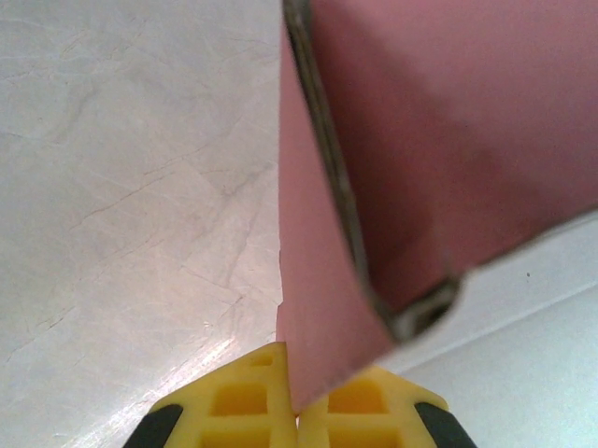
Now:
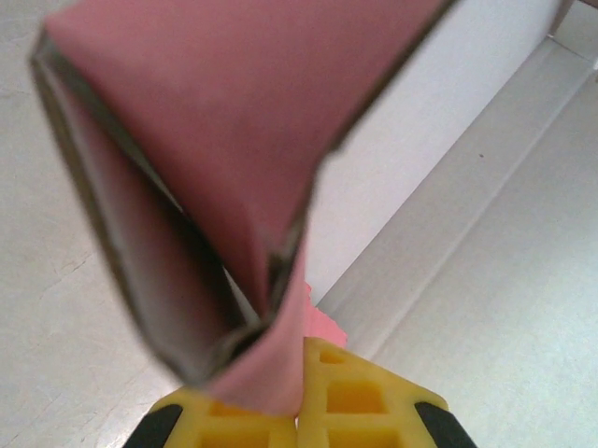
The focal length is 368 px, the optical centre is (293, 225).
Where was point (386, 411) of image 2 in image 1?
on the gripper
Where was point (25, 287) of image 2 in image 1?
out of view
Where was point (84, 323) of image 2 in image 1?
[55, 386]
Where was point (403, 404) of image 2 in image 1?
on the gripper
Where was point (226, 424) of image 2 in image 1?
on the gripper
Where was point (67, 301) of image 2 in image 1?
[38, 362]
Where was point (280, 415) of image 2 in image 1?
on the gripper
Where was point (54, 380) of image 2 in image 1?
out of view
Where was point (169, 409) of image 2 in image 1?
on the gripper
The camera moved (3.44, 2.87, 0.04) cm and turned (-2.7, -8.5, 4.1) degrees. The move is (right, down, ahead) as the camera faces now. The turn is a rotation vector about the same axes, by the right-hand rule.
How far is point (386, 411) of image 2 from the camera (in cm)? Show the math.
In image 1: it moves with the camera, so can't triangulate
Estimated depth ≈ 6.2 cm
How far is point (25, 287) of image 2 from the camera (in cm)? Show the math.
In image 1: out of view, so can't triangulate
Estimated depth ≈ 21.1 cm
